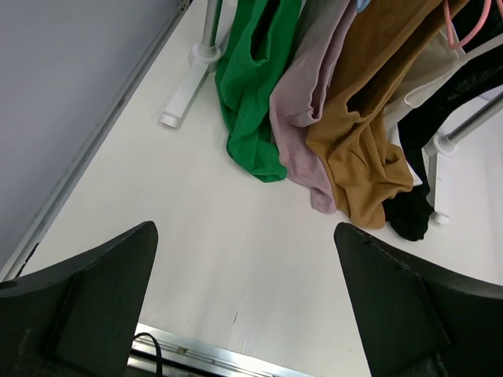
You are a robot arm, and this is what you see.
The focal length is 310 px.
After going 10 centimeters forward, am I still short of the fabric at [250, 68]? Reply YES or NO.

YES

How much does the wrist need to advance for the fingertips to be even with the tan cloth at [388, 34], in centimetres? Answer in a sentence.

It's 27.5 centimeters.

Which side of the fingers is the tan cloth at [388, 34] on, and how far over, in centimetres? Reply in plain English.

Roughly 15.3 centimeters to the right for the tan cloth at [388, 34].

